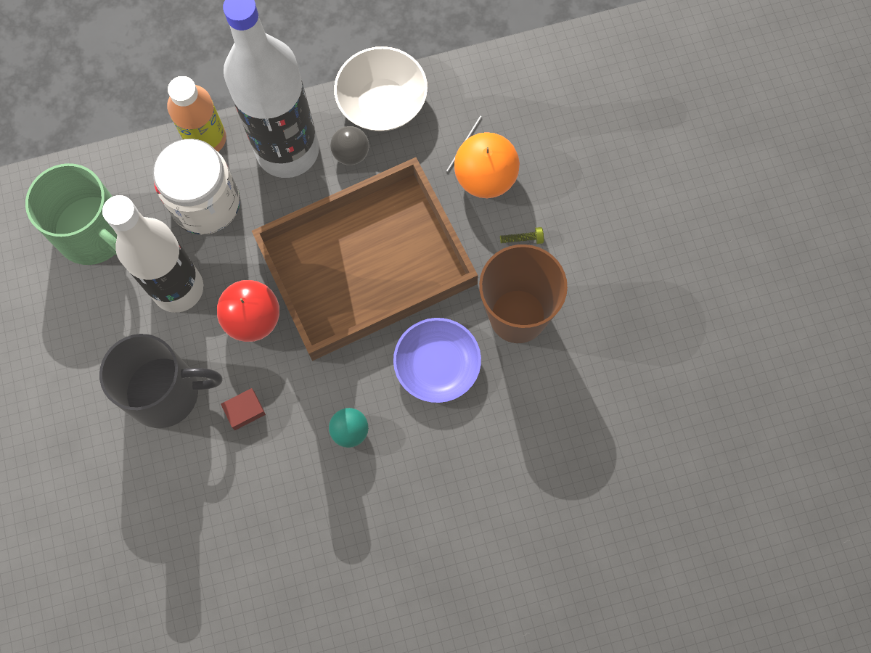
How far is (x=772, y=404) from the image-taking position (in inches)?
47.95

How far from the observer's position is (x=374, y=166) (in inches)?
51.51

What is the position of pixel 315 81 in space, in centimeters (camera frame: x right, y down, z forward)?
(-25.4, -51.8, 234.7)

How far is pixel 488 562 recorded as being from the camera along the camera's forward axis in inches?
46.28

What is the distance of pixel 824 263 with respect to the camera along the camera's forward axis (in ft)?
4.14

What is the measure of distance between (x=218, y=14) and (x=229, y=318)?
1393 mm

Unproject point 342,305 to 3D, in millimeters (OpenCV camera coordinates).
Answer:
(-106, -23, 1257)

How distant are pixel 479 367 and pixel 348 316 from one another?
0.530 feet

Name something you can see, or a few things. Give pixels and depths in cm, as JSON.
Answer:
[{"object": "tray", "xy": [365, 258], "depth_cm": 127.3}, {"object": "jar", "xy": [196, 186], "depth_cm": 120.2}]

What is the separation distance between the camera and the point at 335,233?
1282mm

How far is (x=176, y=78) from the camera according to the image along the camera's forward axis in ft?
3.98

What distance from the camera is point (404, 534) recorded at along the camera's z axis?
3.890 ft

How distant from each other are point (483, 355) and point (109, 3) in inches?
62.08

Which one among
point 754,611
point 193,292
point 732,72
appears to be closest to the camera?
point 754,611

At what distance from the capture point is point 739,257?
49.90 inches

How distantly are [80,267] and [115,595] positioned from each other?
0.38 meters

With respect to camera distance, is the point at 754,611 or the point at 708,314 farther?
the point at 708,314

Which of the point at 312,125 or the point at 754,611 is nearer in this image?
the point at 754,611
